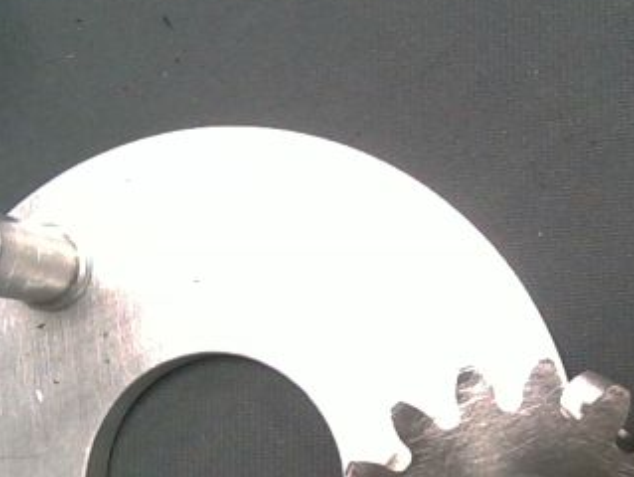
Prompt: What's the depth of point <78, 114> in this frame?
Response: around 17.3 cm

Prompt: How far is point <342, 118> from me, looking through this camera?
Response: around 15.6 cm

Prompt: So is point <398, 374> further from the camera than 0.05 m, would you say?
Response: yes

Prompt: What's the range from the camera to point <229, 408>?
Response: around 14.9 cm

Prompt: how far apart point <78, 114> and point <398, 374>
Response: around 8.8 cm

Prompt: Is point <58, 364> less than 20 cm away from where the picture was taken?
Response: yes

